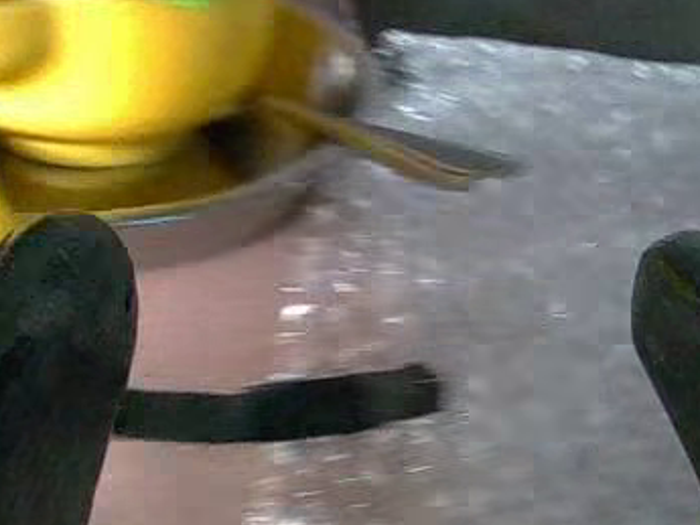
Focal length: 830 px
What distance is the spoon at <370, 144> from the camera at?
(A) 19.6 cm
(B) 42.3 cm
(A)
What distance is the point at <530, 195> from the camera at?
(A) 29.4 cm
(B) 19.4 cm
(B)
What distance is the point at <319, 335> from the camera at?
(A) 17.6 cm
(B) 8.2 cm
(A)
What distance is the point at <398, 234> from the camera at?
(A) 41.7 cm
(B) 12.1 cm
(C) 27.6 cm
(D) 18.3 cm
(D)
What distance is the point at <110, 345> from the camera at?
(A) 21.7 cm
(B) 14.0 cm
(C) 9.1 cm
(C)
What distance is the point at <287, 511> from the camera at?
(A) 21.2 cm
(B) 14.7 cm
(B)
